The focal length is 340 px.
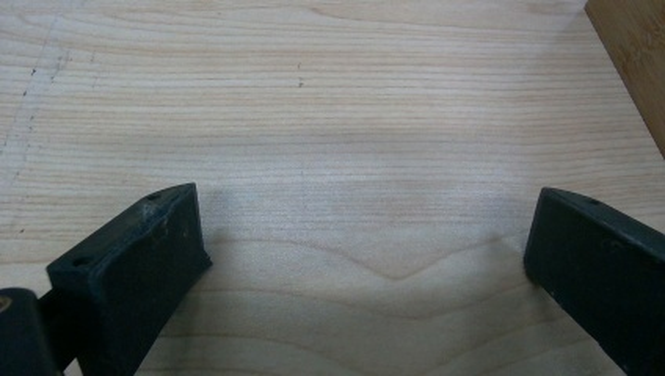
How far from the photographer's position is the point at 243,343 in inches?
3.61

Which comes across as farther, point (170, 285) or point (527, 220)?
point (527, 220)

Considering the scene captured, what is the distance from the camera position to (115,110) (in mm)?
121

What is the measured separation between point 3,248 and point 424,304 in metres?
0.126

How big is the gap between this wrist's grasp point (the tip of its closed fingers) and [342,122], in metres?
0.031

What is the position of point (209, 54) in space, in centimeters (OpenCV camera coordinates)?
(-4.8, -5.2, 13.1)

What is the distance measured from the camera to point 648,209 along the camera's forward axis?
11.1 centimetres

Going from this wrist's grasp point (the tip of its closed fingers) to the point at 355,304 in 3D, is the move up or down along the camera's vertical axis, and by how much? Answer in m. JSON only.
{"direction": "down", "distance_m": 0.025}

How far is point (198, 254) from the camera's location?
84 millimetres

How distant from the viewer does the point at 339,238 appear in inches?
4.07

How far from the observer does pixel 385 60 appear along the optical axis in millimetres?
131

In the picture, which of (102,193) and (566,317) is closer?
(566,317)

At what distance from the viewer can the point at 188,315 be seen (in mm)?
91

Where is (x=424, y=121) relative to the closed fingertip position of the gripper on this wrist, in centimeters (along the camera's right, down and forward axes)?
(2.3, -3.1, 0.7)

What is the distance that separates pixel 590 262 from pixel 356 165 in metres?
0.067

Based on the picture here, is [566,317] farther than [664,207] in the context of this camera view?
No

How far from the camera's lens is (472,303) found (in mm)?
97

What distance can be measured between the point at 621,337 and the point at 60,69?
187 millimetres

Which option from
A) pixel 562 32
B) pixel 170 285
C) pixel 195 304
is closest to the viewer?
pixel 170 285

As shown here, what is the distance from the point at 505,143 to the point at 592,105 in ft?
0.134

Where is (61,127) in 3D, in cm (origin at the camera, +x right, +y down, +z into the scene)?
(-9.5, -2.1, 11.9)

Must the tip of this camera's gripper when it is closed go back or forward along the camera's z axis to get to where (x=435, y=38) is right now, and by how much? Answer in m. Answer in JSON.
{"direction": "forward", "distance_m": 0.023}

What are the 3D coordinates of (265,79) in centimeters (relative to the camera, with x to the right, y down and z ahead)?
(-2.5, -4.1, 12.7)

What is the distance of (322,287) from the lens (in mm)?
98

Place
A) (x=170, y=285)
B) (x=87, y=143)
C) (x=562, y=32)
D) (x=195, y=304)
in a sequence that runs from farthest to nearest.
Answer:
(x=562, y=32)
(x=87, y=143)
(x=195, y=304)
(x=170, y=285)

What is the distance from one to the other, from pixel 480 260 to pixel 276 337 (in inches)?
2.49

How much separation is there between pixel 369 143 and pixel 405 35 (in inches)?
2.10
